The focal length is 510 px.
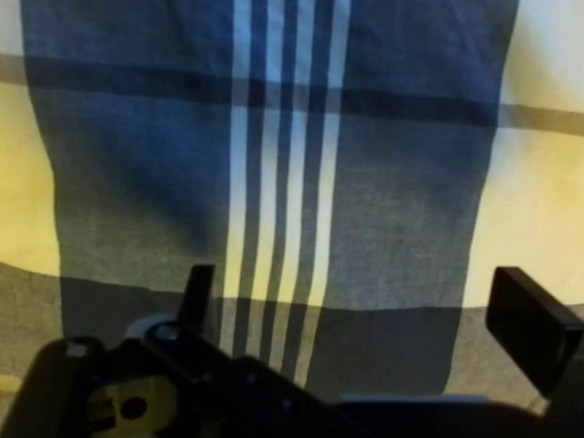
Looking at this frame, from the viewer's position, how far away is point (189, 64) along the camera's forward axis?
0.161 metres

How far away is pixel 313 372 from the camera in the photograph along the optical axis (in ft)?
0.706

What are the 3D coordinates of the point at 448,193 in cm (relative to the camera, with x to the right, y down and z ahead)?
(5.8, -1.0, 19.6)

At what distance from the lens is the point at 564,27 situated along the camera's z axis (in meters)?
0.193

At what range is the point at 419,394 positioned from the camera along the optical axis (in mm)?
227

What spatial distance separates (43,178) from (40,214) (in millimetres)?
14

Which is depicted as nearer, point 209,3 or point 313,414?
point 313,414

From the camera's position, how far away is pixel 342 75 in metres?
0.173

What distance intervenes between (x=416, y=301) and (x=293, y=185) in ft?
0.239

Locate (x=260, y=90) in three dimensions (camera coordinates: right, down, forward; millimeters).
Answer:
(-11, -42, 167)

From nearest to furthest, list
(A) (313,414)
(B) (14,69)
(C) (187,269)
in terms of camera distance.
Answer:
(A) (313,414)
(B) (14,69)
(C) (187,269)

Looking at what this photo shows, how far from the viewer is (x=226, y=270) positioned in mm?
188

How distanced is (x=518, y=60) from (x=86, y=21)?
0.148 meters

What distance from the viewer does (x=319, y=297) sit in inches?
7.79

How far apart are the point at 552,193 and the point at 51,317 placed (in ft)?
0.668

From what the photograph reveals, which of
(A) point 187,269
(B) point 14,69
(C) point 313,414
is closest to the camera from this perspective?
(C) point 313,414

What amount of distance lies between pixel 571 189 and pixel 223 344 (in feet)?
0.494

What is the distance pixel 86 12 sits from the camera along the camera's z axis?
0.497 ft

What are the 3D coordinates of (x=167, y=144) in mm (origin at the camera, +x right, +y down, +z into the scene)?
(-42, -25, 167)

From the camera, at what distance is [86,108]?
16.0 centimetres

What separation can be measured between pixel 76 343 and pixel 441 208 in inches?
5.55

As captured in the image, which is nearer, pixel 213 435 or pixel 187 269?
pixel 213 435

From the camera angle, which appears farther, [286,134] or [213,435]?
[286,134]
